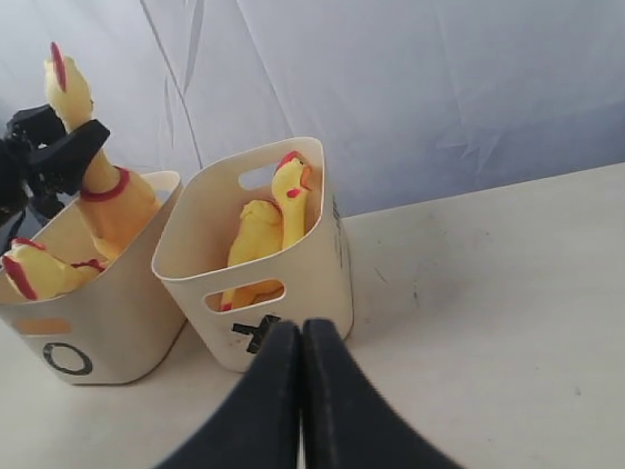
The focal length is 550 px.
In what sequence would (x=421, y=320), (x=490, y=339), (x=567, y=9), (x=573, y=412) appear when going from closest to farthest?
(x=573, y=412) < (x=490, y=339) < (x=421, y=320) < (x=567, y=9)

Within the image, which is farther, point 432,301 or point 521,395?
point 432,301

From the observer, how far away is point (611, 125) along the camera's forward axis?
76.0cm

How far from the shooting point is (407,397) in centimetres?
49.1

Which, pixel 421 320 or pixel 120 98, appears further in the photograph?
pixel 120 98

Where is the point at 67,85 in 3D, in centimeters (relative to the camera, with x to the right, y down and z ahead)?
(-23.2, -14.2, 51.2)

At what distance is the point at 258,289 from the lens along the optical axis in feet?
1.83

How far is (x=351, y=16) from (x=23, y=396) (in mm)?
636

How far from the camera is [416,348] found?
1.751 ft

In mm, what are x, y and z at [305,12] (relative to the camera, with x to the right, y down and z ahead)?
(-9, -302, 736)

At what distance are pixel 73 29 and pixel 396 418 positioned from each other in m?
0.89

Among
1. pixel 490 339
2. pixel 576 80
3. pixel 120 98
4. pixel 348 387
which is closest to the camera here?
pixel 348 387

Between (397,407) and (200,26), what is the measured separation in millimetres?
584

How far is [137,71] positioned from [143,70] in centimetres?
1.2

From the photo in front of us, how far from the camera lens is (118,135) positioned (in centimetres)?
93.2

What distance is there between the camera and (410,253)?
0.66 meters

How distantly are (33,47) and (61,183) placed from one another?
450 mm

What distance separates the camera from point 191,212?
650 mm

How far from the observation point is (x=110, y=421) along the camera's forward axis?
58.7 cm

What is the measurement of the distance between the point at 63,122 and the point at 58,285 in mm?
158

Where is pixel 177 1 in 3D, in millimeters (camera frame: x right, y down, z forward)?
(-191, -328, 759)

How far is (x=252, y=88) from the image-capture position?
0.82 m
